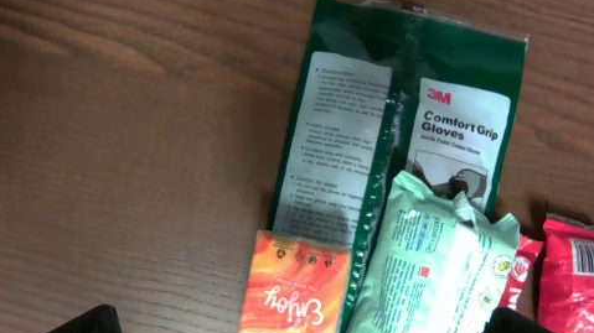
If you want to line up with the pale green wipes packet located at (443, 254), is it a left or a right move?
right
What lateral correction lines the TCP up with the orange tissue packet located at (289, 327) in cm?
left by 0.5 centimetres
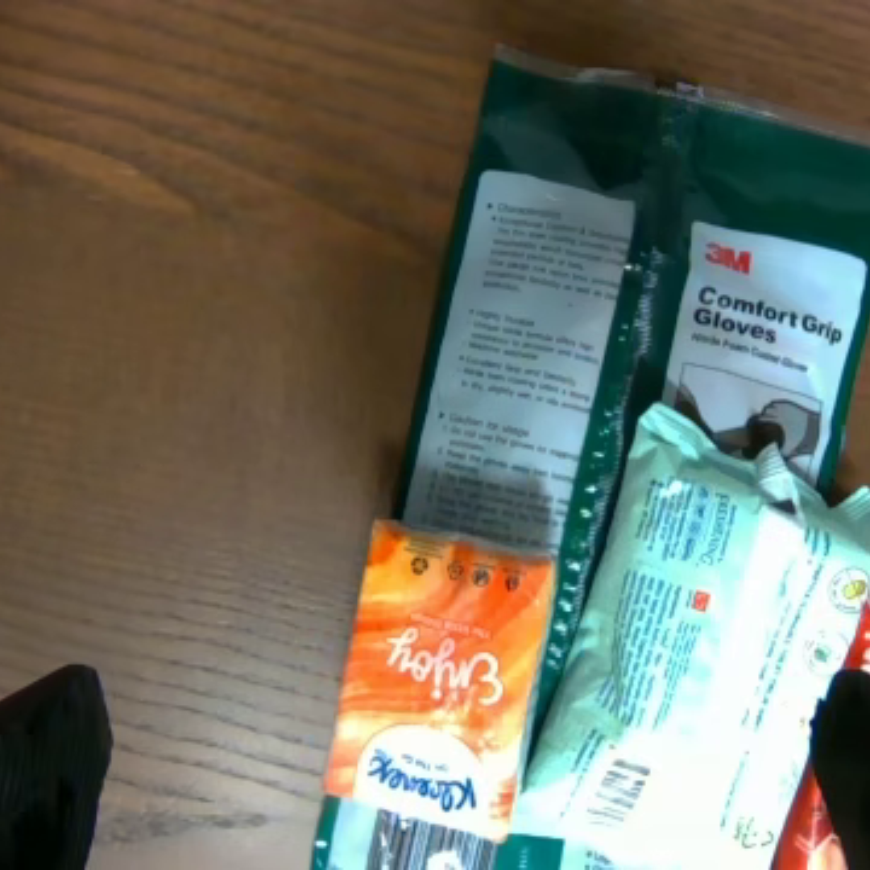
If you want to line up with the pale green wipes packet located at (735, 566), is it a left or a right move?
right
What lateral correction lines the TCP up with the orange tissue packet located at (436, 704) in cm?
left by 0.5 centimetres
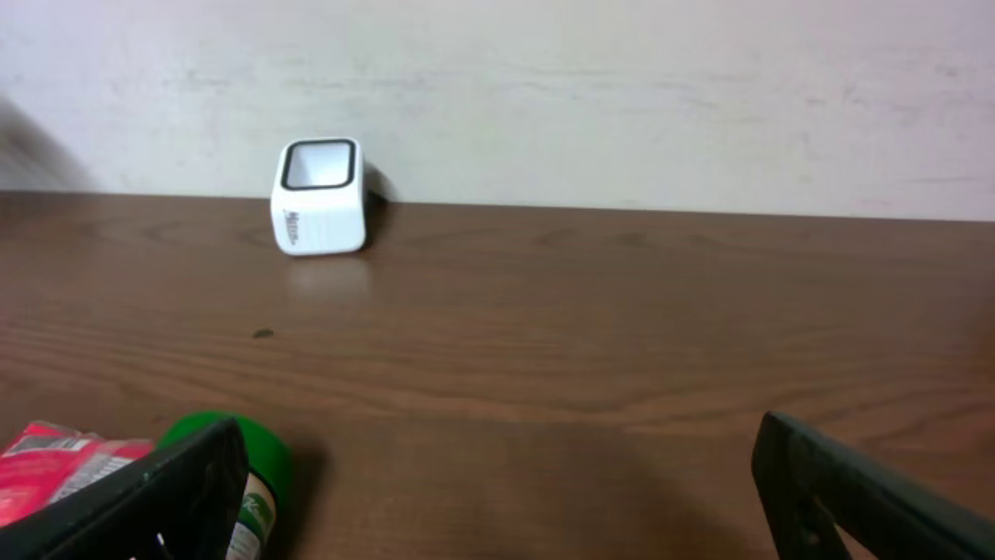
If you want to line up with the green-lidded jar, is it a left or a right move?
left
